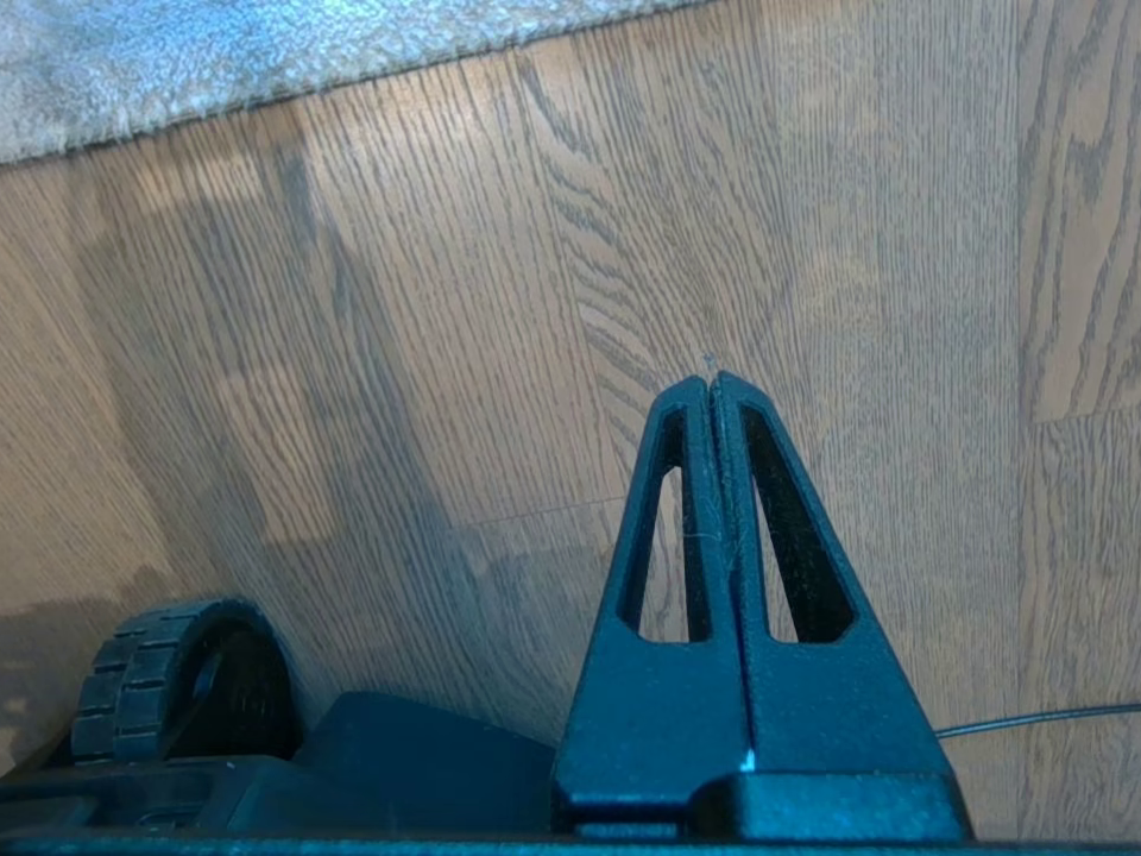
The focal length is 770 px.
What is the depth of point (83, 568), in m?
0.52
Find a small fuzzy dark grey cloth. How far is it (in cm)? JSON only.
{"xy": [24, 79], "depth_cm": 38.0}
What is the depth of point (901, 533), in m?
0.50
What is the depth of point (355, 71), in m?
0.39
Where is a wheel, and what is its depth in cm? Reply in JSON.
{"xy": [188, 681], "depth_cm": 44.7}
